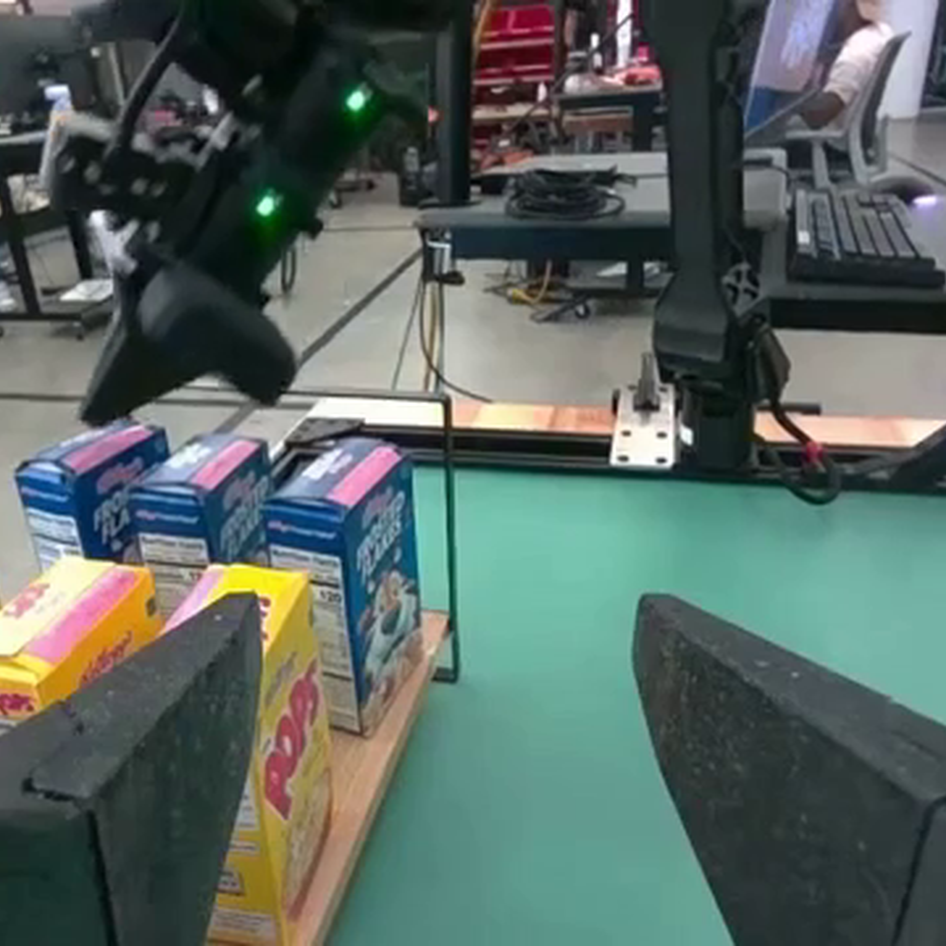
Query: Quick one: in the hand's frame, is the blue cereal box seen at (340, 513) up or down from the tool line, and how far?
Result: 3.1 inches down.
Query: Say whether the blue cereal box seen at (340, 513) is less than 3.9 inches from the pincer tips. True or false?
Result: False.
